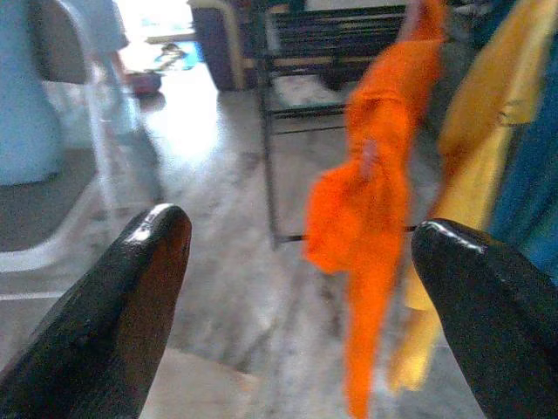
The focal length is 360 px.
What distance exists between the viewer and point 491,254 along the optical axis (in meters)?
0.073

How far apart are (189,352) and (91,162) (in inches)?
19.01

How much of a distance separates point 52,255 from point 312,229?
49.7 cm

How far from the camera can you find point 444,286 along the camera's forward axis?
87 mm

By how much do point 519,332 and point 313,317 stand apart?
86.4 centimetres

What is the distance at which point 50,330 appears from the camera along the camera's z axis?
0.186ft

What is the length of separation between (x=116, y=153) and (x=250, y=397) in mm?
619

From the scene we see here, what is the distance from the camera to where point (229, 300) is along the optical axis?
931 millimetres

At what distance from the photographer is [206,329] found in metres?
0.876

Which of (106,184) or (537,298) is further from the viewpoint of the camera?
(106,184)

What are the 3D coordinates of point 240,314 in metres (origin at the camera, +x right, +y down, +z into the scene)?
(-0.104, 0.266, 0.902)

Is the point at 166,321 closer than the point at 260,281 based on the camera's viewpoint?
Yes

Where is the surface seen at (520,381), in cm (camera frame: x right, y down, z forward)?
(4.3, 3.1, 6.4)

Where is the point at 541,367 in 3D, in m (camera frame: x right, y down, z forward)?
(0.044, 0.027, 0.060)

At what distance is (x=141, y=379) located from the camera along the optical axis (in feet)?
0.234

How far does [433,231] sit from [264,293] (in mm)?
884

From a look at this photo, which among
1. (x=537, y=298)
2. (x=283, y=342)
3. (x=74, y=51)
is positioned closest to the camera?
(x=537, y=298)

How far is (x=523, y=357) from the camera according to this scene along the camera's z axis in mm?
62

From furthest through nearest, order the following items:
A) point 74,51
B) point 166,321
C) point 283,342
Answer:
point 283,342, point 74,51, point 166,321

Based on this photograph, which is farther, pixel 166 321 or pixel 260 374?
pixel 260 374

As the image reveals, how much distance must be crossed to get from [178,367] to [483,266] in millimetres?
867

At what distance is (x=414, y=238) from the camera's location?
0.102 metres

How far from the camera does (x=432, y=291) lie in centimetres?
9.4
